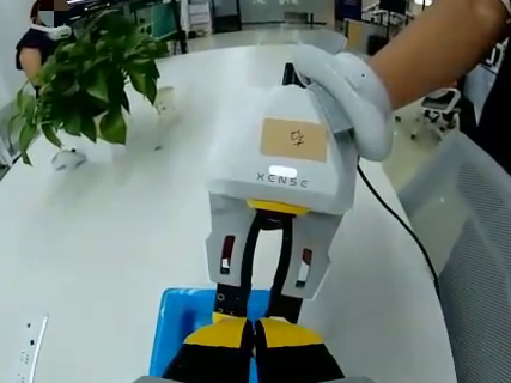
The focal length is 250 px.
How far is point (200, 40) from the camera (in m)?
4.96
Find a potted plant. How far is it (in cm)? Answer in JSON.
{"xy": [83, 101], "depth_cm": 37.2}
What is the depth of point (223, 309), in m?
0.16
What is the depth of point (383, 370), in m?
0.21
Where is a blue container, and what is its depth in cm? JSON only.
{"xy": [187, 308], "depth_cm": 27.6}
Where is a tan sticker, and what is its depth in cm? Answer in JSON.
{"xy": [287, 138], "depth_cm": 9.7}
